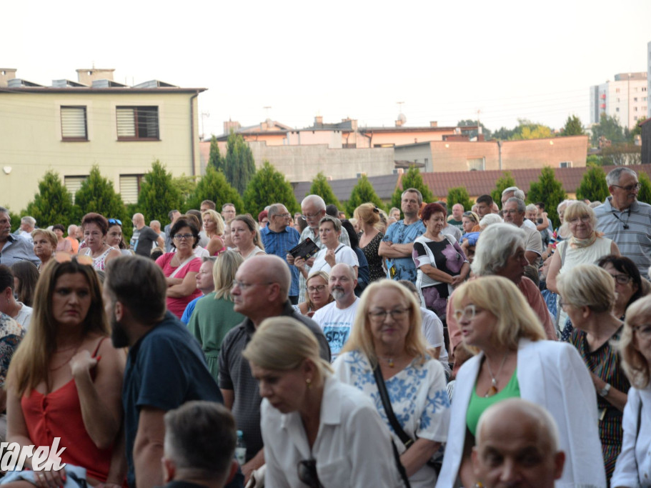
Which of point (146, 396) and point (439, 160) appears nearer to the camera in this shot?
point (146, 396)

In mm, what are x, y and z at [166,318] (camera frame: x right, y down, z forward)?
(-777, 364, 3624)

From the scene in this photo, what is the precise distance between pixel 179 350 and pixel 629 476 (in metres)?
2.30

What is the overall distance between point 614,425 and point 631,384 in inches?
12.2

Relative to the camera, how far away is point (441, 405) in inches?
148

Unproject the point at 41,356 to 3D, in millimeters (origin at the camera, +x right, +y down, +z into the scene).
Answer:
(-1453, 573, 3774)

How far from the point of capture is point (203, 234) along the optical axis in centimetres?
1209

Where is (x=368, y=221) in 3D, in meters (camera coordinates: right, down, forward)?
(0.54, -0.29, 9.31)

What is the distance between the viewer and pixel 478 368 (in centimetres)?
374

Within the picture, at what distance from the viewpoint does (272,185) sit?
2774 cm

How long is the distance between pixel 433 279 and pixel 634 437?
4.29 m

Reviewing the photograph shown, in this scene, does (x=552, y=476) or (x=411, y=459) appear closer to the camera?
(x=552, y=476)

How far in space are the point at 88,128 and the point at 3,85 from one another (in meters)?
6.25

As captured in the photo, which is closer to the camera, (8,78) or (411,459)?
(411,459)

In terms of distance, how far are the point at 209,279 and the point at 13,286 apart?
5.47ft

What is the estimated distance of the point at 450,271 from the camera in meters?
8.04

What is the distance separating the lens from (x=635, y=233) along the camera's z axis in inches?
293

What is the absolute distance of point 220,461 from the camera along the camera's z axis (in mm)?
2831

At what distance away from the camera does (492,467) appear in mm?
2621

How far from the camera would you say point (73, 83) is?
125ft

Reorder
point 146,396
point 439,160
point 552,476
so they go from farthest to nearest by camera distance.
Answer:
point 439,160 > point 146,396 > point 552,476

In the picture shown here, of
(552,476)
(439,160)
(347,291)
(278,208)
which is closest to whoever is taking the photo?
(552,476)

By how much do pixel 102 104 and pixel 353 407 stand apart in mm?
36282
